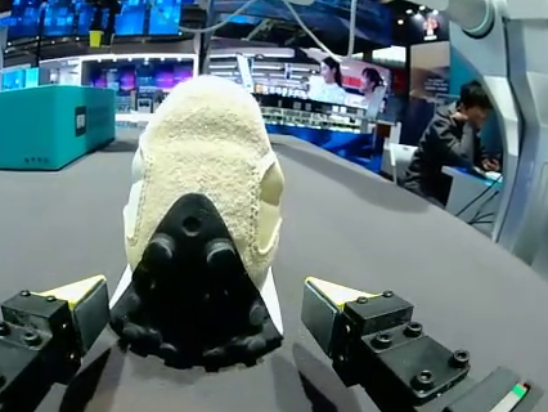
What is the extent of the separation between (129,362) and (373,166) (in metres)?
3.039

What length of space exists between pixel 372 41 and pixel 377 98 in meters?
0.593

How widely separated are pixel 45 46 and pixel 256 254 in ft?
21.457

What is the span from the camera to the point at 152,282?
88 millimetres

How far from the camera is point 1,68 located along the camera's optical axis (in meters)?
3.010

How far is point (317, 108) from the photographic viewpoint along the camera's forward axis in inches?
100.47

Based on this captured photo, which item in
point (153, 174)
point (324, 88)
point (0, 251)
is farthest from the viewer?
point (324, 88)

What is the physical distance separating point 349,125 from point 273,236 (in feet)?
9.366

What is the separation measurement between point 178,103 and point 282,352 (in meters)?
0.123

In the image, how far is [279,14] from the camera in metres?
2.049

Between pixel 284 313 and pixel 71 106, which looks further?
pixel 71 106

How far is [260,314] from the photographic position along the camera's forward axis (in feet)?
0.356

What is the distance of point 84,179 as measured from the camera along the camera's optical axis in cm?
30.9

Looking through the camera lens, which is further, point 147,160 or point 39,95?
point 39,95

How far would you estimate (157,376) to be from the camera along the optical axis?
0.096 metres

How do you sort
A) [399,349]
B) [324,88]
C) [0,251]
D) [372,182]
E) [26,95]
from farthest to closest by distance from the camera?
[324,88] > [372,182] > [26,95] > [0,251] > [399,349]

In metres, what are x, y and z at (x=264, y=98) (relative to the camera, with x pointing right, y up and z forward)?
(-0.065, 0.978, 2.363)

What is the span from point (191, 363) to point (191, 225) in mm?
73

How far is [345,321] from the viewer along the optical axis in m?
0.080

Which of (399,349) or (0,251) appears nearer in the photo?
(399,349)

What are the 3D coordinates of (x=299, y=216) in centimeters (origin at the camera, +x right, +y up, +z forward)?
(2.7, -1.2, 29.5)

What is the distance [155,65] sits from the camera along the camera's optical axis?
15.453 feet

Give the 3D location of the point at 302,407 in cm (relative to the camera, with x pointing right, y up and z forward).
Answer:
(1.8, -8.7, 9.5)
